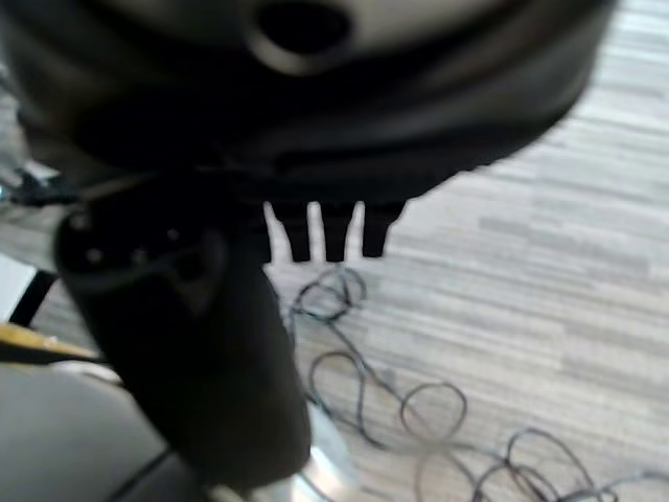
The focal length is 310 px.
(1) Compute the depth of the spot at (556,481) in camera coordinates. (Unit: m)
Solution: It's about 0.454 meters away.
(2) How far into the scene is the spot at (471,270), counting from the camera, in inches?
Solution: The spot at (471,270) sits about 22.9 inches away.
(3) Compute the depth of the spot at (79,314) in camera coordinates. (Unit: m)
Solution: Looks like 0.072 meters.
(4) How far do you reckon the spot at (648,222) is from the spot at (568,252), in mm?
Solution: 164 millimeters
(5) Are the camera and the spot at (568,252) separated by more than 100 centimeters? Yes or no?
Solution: no
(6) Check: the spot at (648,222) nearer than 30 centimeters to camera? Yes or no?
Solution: no
